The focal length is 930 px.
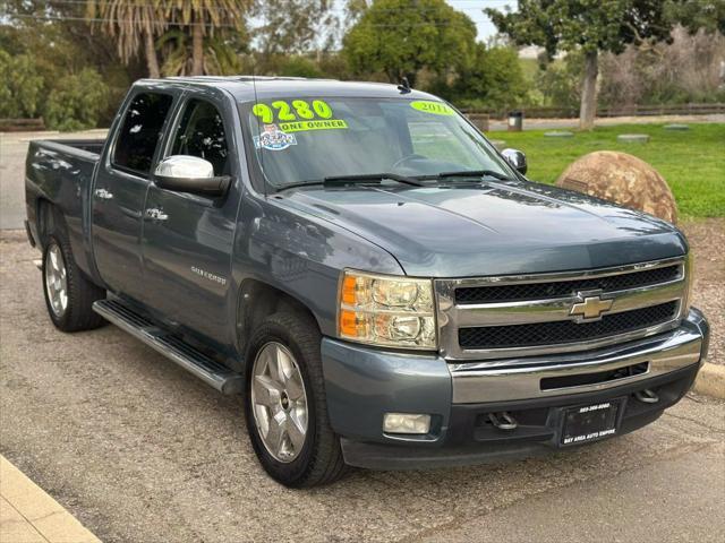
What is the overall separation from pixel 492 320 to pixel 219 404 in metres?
2.40

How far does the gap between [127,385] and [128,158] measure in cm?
149

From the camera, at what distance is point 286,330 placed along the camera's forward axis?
13.8 feet

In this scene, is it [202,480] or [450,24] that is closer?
[202,480]

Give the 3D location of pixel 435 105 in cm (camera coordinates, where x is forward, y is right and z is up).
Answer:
(598, 47, 107)

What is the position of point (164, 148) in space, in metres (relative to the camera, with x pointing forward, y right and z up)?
(5.73, -1.22, 0.76)

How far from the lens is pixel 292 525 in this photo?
13.4ft

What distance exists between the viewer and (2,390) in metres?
5.87

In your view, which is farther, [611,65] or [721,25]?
[611,65]

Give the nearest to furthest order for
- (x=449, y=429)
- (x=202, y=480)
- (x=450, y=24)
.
1. (x=449, y=429)
2. (x=202, y=480)
3. (x=450, y=24)

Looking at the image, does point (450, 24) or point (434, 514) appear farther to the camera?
point (450, 24)

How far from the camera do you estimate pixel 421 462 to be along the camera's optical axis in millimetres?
3936

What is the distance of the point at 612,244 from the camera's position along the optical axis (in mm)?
4109

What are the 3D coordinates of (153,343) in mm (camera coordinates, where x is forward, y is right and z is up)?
(5520, -1238, -426)

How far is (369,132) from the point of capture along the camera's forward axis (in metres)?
5.32

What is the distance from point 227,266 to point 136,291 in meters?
1.35

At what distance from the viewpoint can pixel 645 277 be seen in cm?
430

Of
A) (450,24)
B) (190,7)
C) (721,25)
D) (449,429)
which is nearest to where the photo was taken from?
(449,429)

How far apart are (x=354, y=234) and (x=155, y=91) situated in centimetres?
270

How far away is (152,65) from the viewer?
166 ft

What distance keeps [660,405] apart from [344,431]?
1.56 metres

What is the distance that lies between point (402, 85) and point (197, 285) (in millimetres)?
2037

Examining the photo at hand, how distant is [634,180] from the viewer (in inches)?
402
